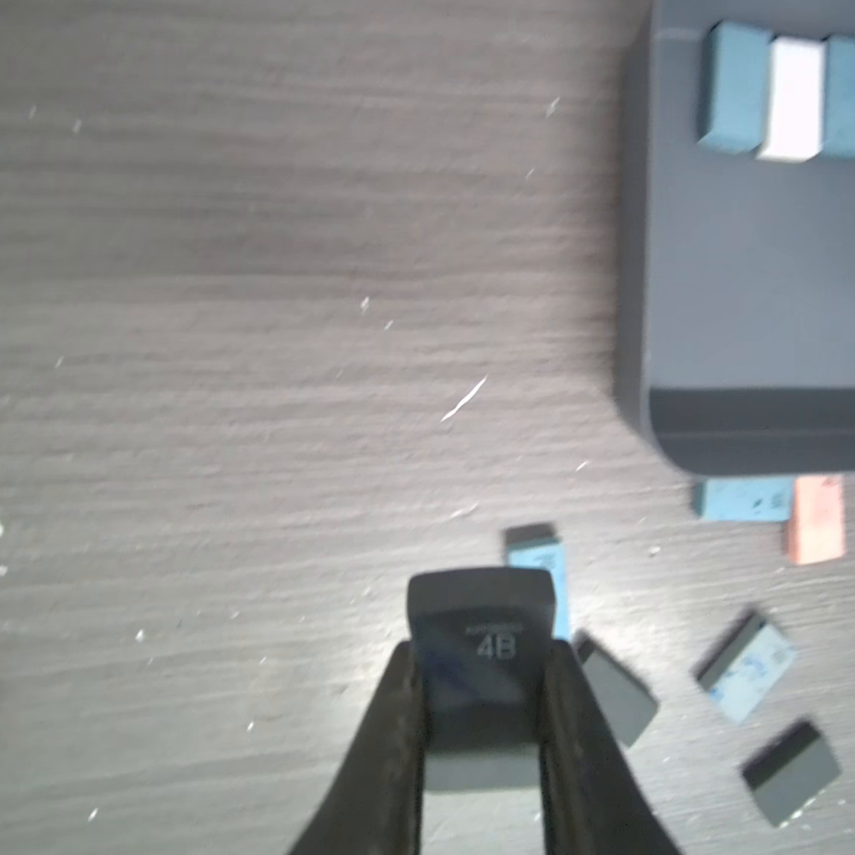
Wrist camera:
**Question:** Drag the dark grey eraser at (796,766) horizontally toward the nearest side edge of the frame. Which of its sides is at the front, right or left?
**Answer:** Right.

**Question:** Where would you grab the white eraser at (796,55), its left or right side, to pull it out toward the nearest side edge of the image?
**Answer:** Right.

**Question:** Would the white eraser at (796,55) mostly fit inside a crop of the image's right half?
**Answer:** Yes.

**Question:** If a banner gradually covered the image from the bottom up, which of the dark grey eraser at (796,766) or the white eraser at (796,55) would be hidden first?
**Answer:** The dark grey eraser.

